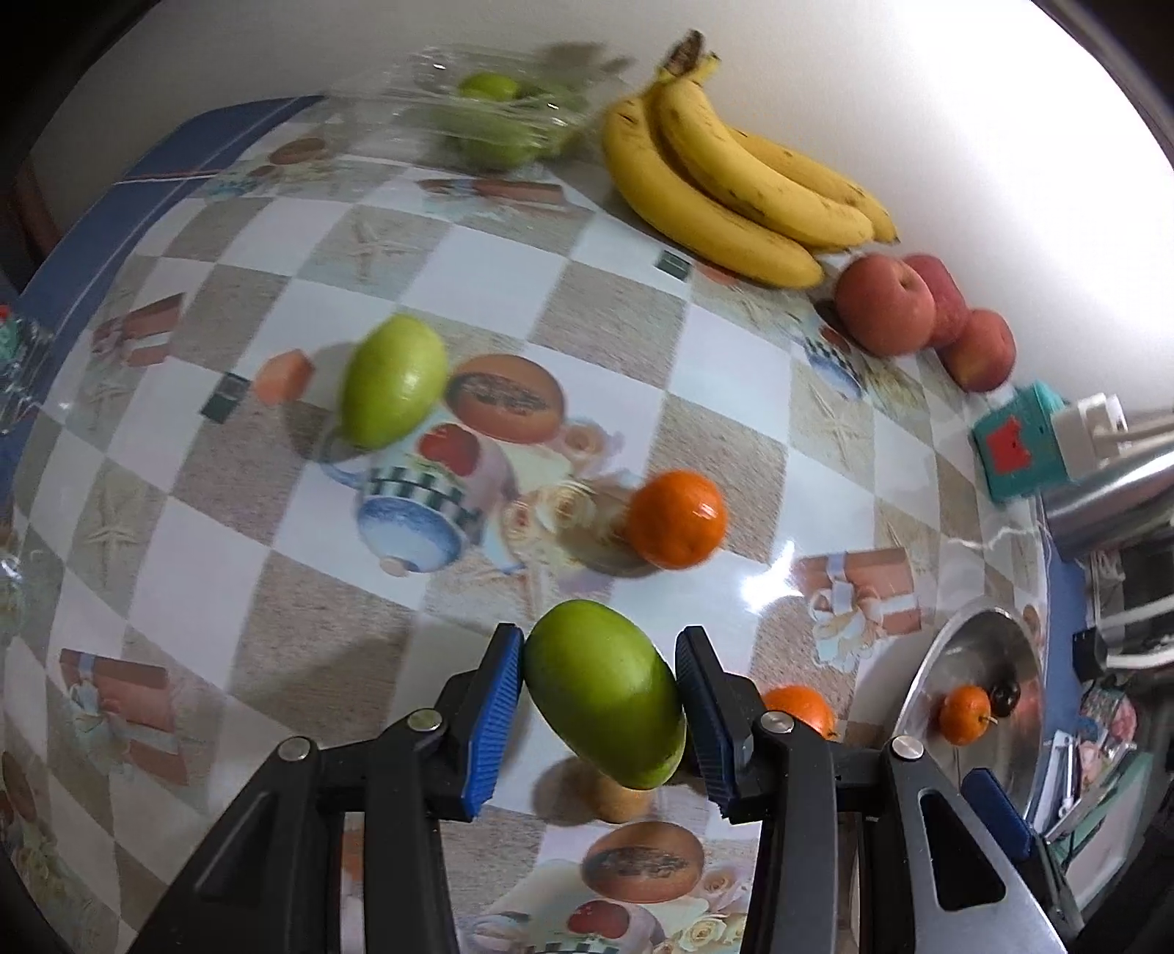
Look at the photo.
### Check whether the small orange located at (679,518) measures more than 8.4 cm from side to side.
nope

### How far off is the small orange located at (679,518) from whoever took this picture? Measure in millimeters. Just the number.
150

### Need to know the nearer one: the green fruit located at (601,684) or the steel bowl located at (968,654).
green fruit

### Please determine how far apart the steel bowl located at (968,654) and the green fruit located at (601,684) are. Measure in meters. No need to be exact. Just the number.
0.27

